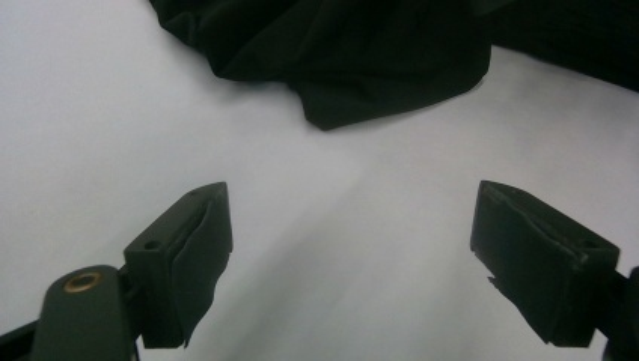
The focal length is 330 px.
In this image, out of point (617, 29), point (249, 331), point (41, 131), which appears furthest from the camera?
point (617, 29)

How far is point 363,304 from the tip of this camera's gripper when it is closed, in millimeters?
49

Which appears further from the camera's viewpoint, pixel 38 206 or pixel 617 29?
pixel 617 29

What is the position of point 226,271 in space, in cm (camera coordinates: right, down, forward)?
(-3.8, 3.7, 13.5)

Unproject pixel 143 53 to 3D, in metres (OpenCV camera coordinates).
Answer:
(-0.102, -0.074, 0.188)

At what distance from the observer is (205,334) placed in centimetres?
12.3

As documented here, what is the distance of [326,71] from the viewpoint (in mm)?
181

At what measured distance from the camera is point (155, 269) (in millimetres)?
64

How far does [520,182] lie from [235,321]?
156 millimetres

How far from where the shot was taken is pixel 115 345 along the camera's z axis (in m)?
0.048

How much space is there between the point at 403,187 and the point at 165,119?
0.413ft

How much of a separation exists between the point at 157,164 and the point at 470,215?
0.153 m

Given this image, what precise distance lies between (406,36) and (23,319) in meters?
0.212

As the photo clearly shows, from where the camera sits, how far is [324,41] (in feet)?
0.550

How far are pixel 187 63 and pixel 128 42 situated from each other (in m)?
0.039

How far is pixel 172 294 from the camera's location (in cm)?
6.5

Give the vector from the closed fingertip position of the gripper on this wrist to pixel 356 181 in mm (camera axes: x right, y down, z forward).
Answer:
(9, -7, 49)

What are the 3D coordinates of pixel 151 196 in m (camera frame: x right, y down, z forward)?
(-0.076, 0.007, 0.147)

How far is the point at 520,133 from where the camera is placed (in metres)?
0.190

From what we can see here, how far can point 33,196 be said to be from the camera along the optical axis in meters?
0.141

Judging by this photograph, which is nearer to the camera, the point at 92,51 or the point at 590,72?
the point at 92,51

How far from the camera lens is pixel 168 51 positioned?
191 millimetres

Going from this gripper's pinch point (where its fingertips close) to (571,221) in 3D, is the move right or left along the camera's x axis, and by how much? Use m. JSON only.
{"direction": "right", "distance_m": 0.047}

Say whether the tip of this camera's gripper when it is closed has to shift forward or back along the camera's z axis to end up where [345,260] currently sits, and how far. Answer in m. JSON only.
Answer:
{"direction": "forward", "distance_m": 0.029}

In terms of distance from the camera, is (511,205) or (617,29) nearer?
(511,205)

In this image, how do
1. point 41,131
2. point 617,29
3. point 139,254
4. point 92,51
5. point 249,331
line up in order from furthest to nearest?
point 617,29, point 92,51, point 41,131, point 249,331, point 139,254
